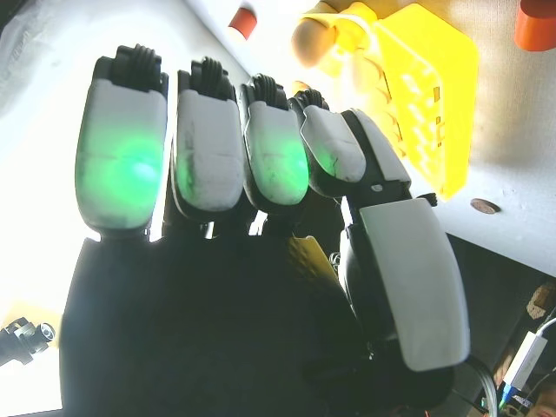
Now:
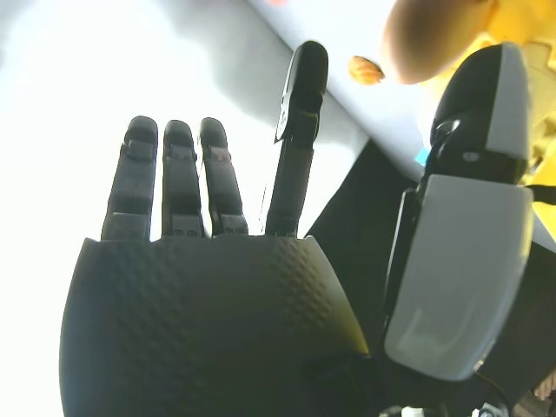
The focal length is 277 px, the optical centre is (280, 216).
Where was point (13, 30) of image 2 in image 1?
[89, 43]
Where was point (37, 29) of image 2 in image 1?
[103, 44]
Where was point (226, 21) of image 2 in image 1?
[219, 58]
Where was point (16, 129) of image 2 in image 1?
[75, 102]
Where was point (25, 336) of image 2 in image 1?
[42, 263]
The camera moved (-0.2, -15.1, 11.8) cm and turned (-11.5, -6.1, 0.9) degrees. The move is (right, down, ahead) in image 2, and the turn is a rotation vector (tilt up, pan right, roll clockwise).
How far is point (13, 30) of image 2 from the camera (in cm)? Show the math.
Match in image 1: (89, 43)
Lens distortion: too large to triangulate
Estimated depth ≈ 22.7 cm
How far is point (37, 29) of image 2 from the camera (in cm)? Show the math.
Match in image 1: (103, 44)
Lens distortion: too large to triangulate
Estimated depth ≈ 23.4 cm
